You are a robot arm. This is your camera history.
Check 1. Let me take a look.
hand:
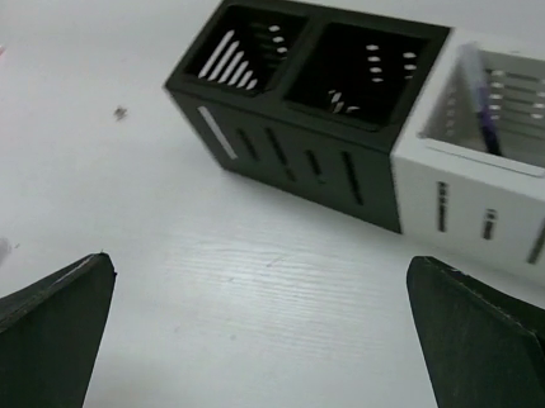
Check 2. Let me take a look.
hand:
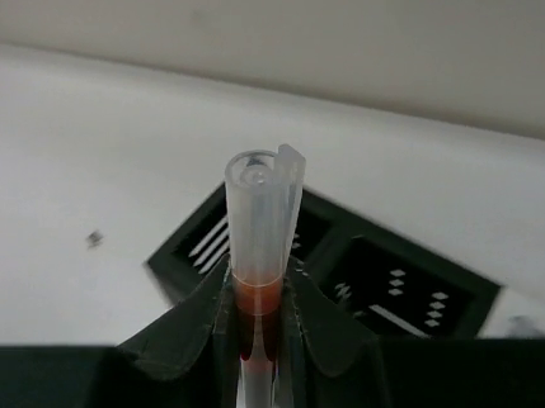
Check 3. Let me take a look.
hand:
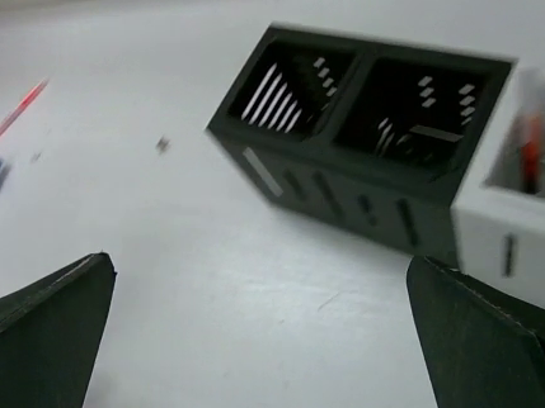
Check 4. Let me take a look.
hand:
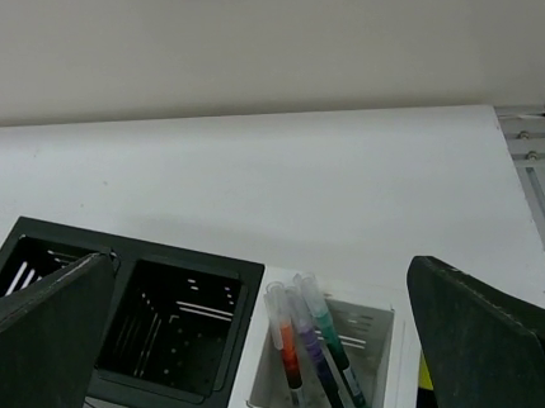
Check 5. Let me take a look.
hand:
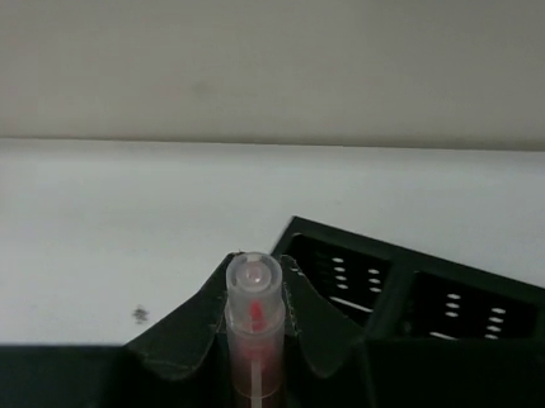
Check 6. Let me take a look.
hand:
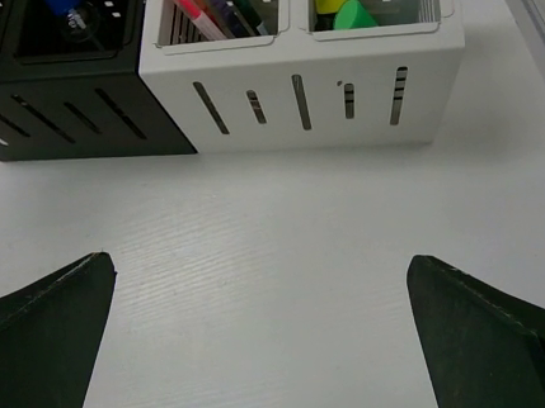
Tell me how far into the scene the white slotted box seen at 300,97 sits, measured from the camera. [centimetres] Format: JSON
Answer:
{"answer_cm": 32.1}
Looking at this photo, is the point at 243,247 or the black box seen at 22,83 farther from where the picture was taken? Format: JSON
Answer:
{"answer": "point at 243,247"}
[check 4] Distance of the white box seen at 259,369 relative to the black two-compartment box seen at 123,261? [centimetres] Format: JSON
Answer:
{"answer_cm": 11.7}
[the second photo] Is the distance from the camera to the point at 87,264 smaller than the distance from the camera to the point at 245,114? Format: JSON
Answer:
{"answer": true}
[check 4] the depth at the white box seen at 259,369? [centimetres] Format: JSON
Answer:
{"answer_cm": 29.8}
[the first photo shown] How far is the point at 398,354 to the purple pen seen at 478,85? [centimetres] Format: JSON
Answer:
{"answer_cm": 19.8}
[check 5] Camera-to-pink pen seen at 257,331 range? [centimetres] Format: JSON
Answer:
{"answer_cm": 9.5}
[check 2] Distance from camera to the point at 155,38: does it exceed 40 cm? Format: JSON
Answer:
{"answer": true}
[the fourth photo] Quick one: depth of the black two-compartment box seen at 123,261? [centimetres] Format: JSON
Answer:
{"answer_cm": 33.7}
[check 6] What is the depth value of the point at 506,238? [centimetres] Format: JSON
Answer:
{"answer_cm": 35.7}
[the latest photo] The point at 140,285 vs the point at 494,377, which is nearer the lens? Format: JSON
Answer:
{"answer": "point at 494,377"}
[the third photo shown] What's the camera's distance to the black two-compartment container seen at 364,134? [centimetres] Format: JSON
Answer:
{"answer_cm": 36.7}
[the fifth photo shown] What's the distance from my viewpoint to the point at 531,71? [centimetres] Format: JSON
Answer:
{"answer_cm": 48.3}
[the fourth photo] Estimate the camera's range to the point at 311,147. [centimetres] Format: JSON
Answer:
{"answer_cm": 54.8}
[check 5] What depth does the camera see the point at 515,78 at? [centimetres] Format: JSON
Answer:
{"answer_cm": 49.1}
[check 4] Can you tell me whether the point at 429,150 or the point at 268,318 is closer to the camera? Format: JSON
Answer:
{"answer": "point at 268,318"}
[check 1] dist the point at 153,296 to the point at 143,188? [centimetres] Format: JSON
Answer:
{"answer_cm": 12.0}
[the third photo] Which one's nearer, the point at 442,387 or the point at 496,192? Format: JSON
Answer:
{"answer": "point at 442,387"}
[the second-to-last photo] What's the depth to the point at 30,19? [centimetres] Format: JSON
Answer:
{"answer_cm": 58.2}
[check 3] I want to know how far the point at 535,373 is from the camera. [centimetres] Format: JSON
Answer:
{"answer_cm": 8.0}
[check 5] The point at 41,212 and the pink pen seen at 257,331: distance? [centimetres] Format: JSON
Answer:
{"answer_cm": 63.1}
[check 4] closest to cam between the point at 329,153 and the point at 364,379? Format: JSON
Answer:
{"answer": "point at 364,379"}
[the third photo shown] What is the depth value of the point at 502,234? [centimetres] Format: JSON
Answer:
{"answer_cm": 28.3}
